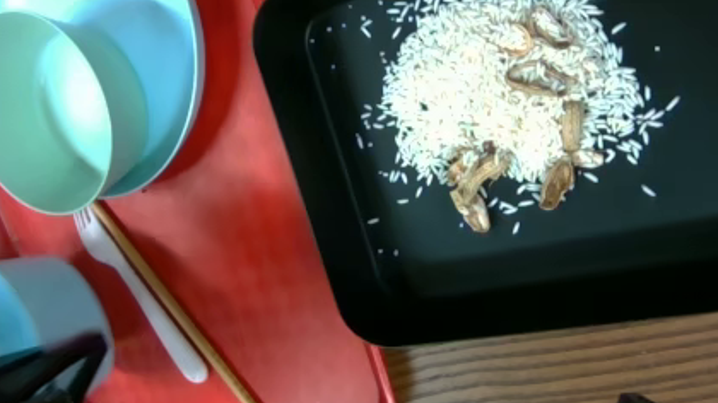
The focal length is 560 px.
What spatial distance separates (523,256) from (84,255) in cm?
30.9

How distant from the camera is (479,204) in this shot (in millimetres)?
287

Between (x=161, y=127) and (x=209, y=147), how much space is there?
3.2 cm

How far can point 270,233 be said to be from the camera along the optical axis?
34.0 cm

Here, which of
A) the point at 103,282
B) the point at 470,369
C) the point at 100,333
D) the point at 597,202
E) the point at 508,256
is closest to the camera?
the point at 597,202

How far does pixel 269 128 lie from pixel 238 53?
0.046 meters

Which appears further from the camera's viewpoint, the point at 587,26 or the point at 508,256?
the point at 508,256

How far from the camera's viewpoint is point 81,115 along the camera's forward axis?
363 millimetres

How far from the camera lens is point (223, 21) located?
31.4 cm

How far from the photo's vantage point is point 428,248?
307mm

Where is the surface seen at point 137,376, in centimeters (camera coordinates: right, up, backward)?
(-17.0, -13.5, -41.6)

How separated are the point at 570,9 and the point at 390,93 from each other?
0.302ft

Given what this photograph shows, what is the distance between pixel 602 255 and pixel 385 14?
162mm

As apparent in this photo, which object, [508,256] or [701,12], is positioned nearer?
[701,12]

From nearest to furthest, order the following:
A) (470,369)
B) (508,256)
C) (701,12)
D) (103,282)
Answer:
(701,12) → (508,256) → (470,369) → (103,282)

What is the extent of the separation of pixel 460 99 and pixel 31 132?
28.3cm

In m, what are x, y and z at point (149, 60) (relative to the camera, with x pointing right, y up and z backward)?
(-0.126, 0.085, -0.332)

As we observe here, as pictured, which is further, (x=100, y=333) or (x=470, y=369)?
(x=100, y=333)

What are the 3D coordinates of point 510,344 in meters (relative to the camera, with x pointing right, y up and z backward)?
(0.084, -0.079, -0.308)

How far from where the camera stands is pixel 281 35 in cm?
28.0

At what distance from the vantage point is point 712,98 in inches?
9.61

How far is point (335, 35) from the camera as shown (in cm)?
29.4

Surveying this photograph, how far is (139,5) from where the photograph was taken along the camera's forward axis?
32.5 cm
